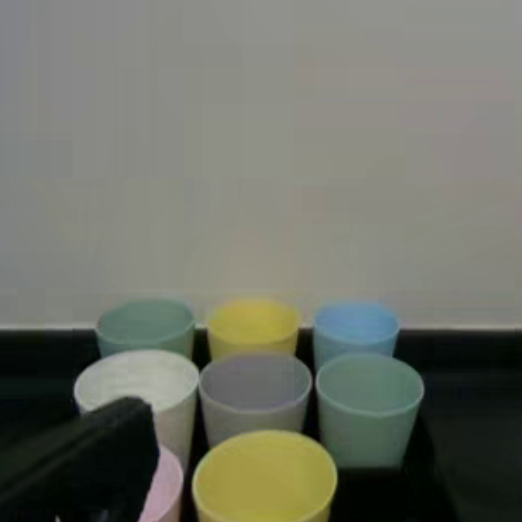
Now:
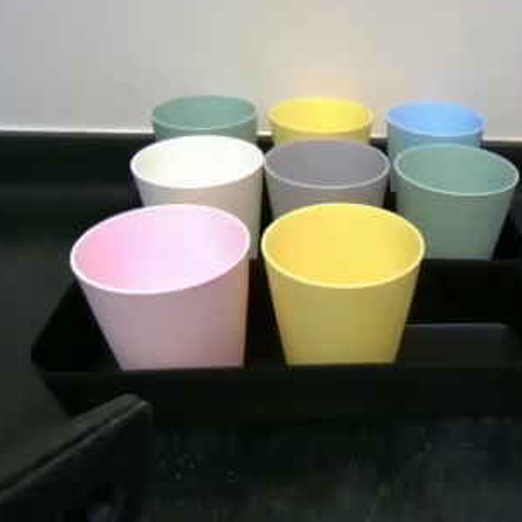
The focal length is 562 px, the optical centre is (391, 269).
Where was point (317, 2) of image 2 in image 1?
[251, 224]
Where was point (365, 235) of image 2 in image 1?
[287, 463]
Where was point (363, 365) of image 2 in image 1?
out of view
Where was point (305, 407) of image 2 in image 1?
out of view
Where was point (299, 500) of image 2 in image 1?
out of view
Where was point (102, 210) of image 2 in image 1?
[38, 406]
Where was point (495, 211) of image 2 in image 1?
[403, 425]
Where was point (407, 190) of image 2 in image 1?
[326, 410]
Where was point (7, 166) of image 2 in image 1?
out of view
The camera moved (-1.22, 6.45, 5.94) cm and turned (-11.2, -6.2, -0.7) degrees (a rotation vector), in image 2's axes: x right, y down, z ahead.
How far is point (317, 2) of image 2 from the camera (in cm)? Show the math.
In image 1: (251, 224)
Lens distortion: small
Corrected for the turn = (251, 224) rotated by (11.2, 6.2, 0.7) degrees = (312, 111)
Shift in y = 111 − 2 = 109 px
Pixels from centre = 111 − 269 = -158 px
Depth = (focal length × move down − pixels from centre × move ahead) / shift = (562 × 6.45 − (-158) × 5.94) / 109 = (3624.9 − (-938.52)) / 109 = 4563.42 / 109 = 41.9 cm
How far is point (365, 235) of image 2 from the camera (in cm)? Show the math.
In image 1: (287, 463)
Lens distortion: small
Corrected for the turn = (287, 463) rotated by (11.2, 6.2, 0.7) degrees = (351, 344)
Shift in y = 344 − 235 = 109 px
Pixels from centre = 344 − 269 = 75 px
Depth = (focal length × move down − pixels from centre × move ahead) / shift = (562 × 6.45 − 75 × 5.94) / 109 = (3624.9 − 445.5) / 109 = 3179.4 / 109 = 29.2 cm
